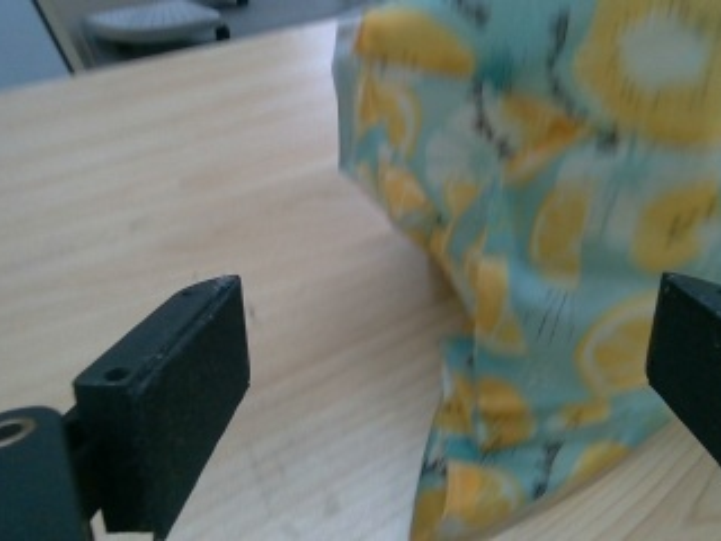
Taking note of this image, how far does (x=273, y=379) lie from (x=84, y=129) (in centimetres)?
26.3

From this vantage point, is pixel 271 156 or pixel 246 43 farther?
pixel 246 43

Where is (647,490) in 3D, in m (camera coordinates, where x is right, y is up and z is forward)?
(0.110, -0.084, 0.178)

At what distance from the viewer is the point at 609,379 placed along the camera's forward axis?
178 mm

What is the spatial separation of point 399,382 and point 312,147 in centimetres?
18.6

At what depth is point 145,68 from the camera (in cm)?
42.3

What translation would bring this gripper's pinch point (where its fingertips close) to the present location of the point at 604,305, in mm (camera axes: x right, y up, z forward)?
(70, -5, 57)

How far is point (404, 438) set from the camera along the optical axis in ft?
0.653

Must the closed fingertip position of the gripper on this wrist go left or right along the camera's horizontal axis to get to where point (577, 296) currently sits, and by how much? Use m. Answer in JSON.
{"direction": "right", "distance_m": 0.060}

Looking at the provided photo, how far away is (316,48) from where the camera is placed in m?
0.437

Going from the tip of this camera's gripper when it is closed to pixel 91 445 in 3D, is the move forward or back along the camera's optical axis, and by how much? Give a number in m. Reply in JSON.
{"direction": "back", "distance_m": 0.048}

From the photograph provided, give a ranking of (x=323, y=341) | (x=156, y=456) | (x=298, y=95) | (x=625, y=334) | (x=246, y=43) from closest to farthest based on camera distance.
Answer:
1. (x=156, y=456)
2. (x=625, y=334)
3. (x=323, y=341)
4. (x=298, y=95)
5. (x=246, y=43)

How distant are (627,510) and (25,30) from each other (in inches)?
55.78

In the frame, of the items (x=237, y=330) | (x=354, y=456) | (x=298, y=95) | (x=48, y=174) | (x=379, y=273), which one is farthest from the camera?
(x=298, y=95)

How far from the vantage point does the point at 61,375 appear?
228 mm

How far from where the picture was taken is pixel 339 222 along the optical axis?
0.286m

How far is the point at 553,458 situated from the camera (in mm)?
174

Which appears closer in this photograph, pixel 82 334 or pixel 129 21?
pixel 82 334

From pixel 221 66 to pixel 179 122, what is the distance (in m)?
0.087

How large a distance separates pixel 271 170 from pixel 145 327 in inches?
10.10

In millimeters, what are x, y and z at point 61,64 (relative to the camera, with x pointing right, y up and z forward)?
(-706, 490, 1206)

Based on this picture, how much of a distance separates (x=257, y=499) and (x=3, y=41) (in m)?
1.328

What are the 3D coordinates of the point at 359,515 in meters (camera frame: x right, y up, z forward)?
(0.000, -0.091, 0.181)

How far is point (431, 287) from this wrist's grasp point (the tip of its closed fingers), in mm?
140

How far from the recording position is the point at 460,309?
24.1 cm

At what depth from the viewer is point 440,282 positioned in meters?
0.253
